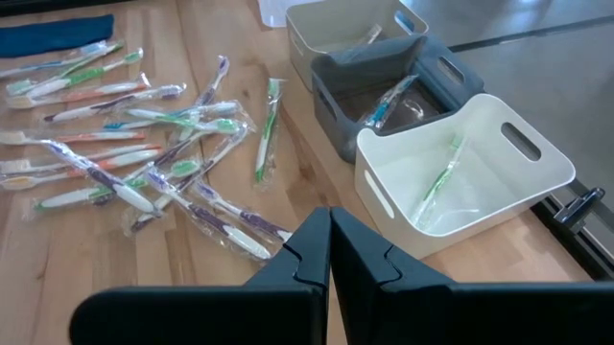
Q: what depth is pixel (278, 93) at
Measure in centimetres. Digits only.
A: 48.1
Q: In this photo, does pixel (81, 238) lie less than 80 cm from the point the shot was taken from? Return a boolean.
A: True
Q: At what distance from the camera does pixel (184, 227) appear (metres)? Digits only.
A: 0.348
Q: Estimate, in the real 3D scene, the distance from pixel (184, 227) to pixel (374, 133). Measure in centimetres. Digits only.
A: 23.7
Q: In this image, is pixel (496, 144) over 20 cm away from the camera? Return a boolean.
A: True
